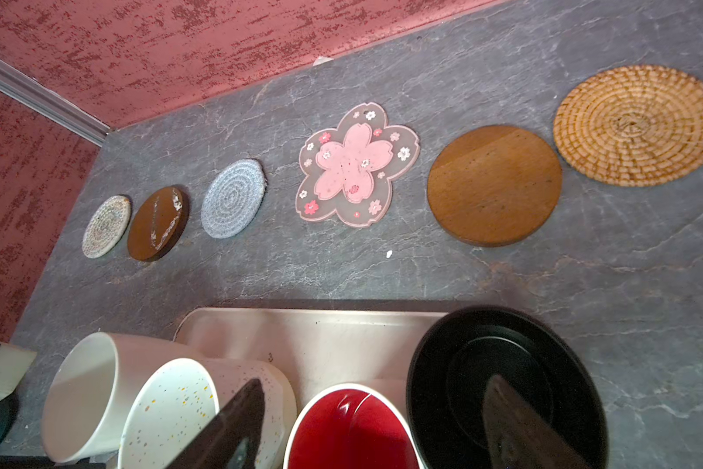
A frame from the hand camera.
Among the tray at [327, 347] and the wooden disc at [495, 174], the end effector's fingertips are closer to the tray.
Checking the white cup at [103, 374] against the speckled cup at [187, 391], the one nearer my gripper is the speckled cup.
